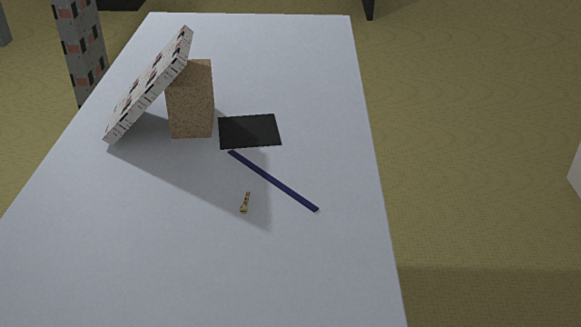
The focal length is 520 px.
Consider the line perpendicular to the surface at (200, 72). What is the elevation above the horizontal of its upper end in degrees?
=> 90
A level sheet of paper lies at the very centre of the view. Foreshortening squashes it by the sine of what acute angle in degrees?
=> 36
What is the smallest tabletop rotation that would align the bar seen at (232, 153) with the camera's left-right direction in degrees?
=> 47
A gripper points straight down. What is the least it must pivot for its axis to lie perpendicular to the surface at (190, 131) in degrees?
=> 90
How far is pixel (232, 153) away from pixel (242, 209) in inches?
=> 5.8
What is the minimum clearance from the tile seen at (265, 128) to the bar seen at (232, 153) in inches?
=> 0.2
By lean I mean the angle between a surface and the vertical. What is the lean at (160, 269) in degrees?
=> 90
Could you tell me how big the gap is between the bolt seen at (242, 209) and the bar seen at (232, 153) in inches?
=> 1.7
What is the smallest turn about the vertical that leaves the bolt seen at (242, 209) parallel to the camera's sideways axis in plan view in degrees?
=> 84
